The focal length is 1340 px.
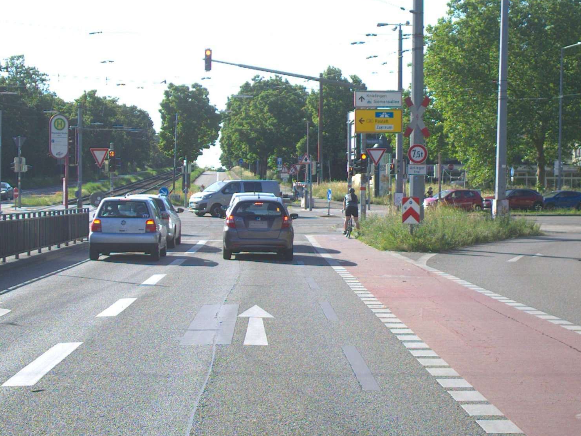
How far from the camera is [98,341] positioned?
13.9 m

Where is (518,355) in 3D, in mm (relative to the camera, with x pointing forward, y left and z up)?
(13352, -2264, -1357)

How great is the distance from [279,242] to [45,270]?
23.5 ft

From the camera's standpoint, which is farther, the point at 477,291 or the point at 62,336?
the point at 477,291

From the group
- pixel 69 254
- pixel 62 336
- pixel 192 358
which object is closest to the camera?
pixel 192 358

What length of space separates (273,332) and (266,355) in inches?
87.4

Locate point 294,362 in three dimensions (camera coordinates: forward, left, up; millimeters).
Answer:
(12548, -36, -1345)

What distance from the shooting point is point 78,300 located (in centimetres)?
1910

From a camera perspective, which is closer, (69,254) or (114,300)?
(114,300)

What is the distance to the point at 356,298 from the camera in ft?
67.9

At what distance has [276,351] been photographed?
44.1ft

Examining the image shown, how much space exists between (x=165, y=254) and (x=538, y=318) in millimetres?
13978

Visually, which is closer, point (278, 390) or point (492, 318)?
point (278, 390)

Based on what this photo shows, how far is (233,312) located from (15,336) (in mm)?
3846

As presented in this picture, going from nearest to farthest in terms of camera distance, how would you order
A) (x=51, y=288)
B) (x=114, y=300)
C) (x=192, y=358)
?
1. (x=192, y=358)
2. (x=114, y=300)
3. (x=51, y=288)

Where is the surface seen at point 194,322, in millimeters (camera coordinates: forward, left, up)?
(16293, 1163, -1269)

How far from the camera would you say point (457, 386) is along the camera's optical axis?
11.1 meters

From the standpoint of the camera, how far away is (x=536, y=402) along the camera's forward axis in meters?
10.4

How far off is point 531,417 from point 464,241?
30.6m

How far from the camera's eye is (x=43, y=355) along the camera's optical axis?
1274cm

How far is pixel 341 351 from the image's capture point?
13513 millimetres

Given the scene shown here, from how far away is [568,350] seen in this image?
1389cm

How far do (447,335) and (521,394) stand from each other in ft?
14.9
